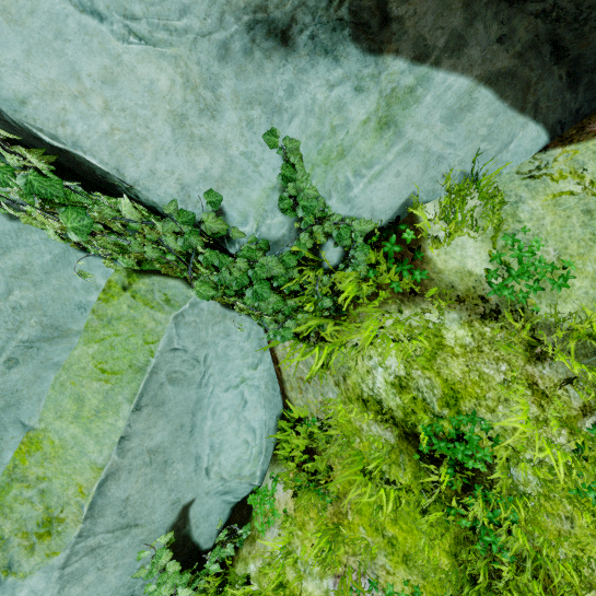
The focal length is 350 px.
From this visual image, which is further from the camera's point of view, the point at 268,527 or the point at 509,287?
the point at 268,527

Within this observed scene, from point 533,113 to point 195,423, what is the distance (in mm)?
4201

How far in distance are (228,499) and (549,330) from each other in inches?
153

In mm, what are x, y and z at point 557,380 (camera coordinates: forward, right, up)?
(2650, 2024, -636)

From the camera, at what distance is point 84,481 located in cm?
303

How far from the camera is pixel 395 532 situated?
3326 mm

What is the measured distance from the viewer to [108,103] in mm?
2106

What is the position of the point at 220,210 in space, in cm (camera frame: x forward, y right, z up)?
(266, -58, 66)

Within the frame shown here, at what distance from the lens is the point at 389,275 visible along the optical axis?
2.91 m

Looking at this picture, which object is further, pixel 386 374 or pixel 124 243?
pixel 386 374

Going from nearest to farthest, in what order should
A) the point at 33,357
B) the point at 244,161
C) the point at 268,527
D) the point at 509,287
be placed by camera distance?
the point at 244,161 → the point at 509,287 → the point at 33,357 → the point at 268,527

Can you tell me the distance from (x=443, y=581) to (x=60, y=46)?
4723 millimetres

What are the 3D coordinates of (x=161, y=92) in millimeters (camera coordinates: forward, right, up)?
(2199, -849, 1288)

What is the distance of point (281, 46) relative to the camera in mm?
2320

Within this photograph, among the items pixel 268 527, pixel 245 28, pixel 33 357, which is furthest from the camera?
pixel 268 527

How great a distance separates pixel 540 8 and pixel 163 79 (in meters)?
2.46

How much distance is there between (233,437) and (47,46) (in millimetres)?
3667

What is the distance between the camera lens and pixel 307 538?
3486 millimetres

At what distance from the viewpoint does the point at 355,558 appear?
3.48 meters

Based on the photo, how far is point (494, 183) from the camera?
2.74m

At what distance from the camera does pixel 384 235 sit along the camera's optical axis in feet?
10.00

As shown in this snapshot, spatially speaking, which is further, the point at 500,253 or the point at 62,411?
the point at 62,411

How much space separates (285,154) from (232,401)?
8.82 ft
